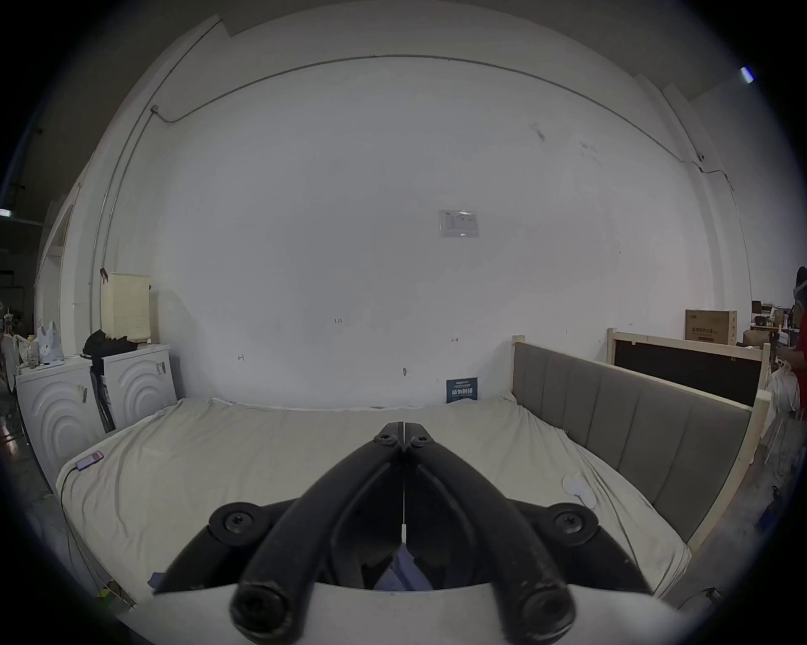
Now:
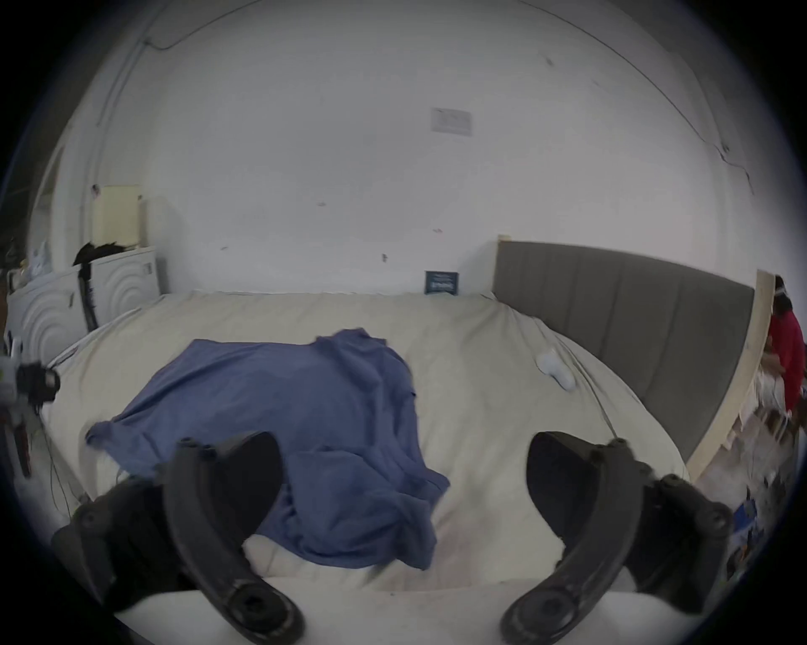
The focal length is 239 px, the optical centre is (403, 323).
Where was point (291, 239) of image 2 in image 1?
[309, 354]
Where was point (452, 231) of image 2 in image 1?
[468, 338]
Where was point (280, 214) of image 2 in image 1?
[296, 329]
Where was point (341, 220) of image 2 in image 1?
[358, 336]
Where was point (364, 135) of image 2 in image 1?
[374, 245]
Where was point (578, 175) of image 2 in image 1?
[580, 253]
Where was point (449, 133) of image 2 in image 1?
[457, 236]
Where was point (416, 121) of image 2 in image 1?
[423, 226]
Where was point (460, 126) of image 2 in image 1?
[466, 226]
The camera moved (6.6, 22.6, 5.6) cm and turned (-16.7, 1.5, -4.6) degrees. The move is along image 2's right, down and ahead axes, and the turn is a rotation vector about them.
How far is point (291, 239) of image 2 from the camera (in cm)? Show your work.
In image 1: (309, 354)
Lens distortion: too large to triangulate
Depth by eye ≈ 116.3 cm
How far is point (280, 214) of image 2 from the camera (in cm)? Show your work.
In image 1: (296, 329)
Lens distortion: too large to triangulate
Depth by eye ≈ 111.2 cm
